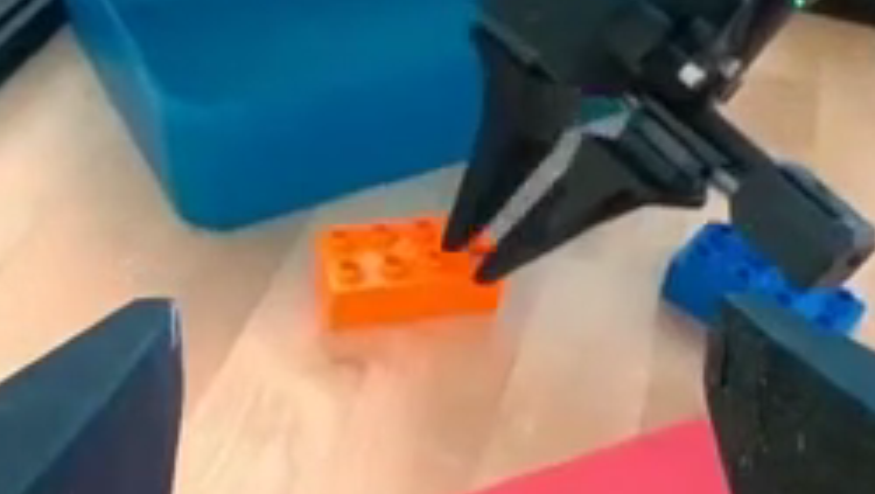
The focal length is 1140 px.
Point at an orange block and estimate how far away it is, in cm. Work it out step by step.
Pixel: (393, 278)
Opposite edges: (401, 223), (412, 320)
Size in pixels = √((412 - 401)² + (320 - 223)²) = 98 px
Real size ≈ 3.6 cm
Distance = focal length · real size / size in pixels = 1140 · 3.6 / 98 = 41.9 cm
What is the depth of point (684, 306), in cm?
42.3
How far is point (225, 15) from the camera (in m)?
0.55
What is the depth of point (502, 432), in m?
0.38
